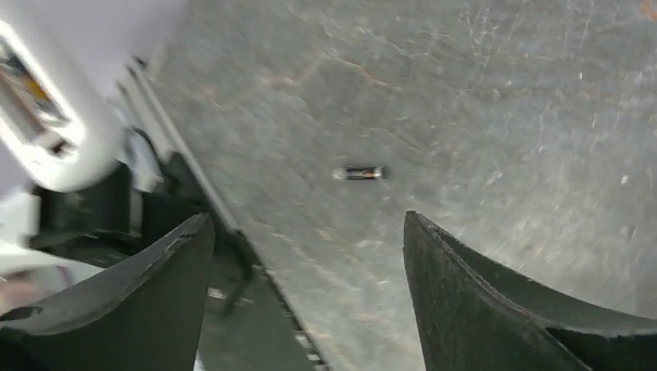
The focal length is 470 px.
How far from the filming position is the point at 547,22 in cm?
28.1

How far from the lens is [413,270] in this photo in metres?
0.135

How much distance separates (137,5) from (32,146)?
18.98 inches

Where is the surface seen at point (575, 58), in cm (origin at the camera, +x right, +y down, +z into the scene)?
(14.0, -7.3, 26.8)

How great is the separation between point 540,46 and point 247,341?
1.027ft

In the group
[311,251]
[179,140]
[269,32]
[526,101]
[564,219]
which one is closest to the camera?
[564,219]

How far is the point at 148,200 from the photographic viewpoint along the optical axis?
1.374ft

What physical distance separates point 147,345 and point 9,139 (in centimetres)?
15.3

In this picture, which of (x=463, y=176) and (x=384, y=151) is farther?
(x=384, y=151)

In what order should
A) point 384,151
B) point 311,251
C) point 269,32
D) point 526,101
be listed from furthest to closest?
point 269,32, point 311,251, point 384,151, point 526,101

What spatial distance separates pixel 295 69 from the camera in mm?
421

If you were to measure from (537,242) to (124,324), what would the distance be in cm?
24.0

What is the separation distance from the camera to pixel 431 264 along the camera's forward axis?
0.376 ft

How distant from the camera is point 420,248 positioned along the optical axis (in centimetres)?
12.7

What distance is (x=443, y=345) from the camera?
0.106m

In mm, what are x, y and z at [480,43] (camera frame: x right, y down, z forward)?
(100, -93, 307)

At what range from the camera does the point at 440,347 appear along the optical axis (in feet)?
0.358

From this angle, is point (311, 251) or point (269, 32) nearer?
point (311, 251)

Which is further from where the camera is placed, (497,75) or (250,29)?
(250,29)

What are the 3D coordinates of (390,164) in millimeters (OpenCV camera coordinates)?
(44, -15, 337)

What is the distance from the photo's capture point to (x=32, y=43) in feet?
0.612

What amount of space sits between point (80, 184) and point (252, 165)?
9.31 inches

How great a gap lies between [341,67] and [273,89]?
0.273ft
